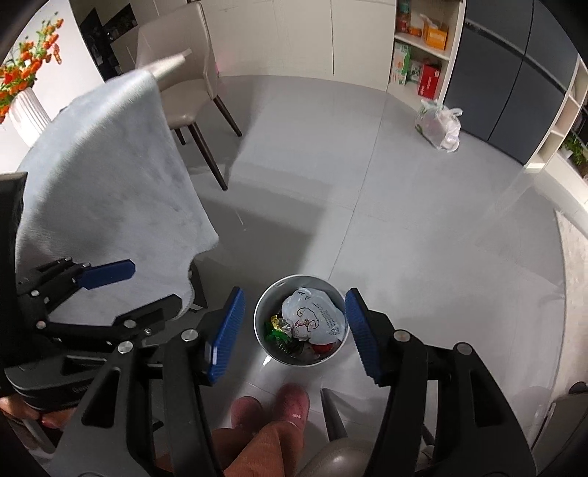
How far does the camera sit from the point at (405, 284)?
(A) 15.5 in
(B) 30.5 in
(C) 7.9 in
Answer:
(B)
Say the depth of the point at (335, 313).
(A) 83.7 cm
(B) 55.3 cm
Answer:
(B)
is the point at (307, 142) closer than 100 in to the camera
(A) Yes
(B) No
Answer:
(A)
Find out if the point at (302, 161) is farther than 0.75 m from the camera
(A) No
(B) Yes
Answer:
(B)
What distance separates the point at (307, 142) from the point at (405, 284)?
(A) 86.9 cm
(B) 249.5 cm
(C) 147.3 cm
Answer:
(A)
